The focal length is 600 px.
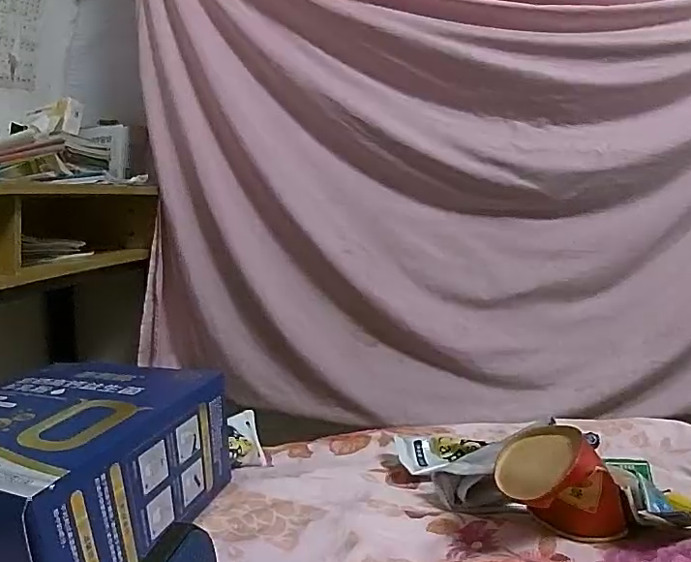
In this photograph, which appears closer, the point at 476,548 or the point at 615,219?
the point at 476,548

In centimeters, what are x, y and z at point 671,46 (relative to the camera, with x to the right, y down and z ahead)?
(68.3, -54.7, 109.9)

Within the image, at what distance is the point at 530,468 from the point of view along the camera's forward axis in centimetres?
27.6

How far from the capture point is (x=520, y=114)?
1181 mm

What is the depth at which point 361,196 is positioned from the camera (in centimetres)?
122.4

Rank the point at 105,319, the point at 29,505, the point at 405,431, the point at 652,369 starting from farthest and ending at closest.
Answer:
the point at 105,319, the point at 652,369, the point at 405,431, the point at 29,505

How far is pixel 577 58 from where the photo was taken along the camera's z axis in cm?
113.5

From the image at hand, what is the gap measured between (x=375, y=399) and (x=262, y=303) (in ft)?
0.99

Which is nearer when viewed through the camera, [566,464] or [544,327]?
[566,464]

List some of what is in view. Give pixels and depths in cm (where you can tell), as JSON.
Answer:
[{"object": "blue carton", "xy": [50, 482], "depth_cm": 20.3}, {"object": "red paper cup", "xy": [568, 486]}]

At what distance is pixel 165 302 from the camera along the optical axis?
4.104ft

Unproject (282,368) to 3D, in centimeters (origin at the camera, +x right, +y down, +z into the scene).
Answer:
(-13.3, 17.8, 122.0)

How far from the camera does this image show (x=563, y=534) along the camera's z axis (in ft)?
0.96

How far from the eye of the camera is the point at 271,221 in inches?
47.73

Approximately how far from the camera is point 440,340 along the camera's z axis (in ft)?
3.89

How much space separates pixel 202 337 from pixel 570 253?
2.610 feet

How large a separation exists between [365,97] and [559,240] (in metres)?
0.51

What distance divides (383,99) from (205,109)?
0.38 m
